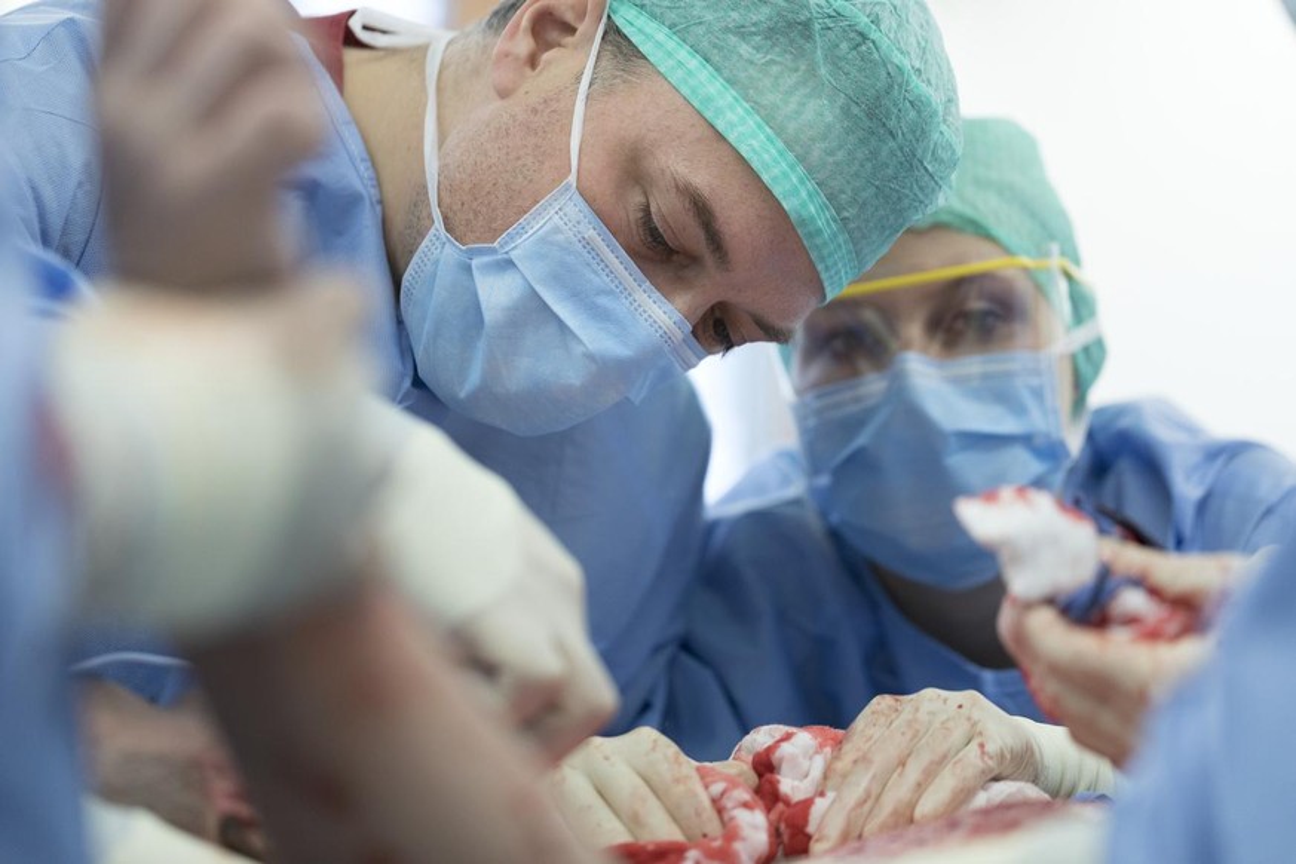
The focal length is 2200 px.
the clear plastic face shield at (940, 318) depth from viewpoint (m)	1.258
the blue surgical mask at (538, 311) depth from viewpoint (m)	1.054
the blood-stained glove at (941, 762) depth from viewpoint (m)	0.936
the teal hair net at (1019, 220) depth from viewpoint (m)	1.283
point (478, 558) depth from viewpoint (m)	0.714
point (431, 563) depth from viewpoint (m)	0.707
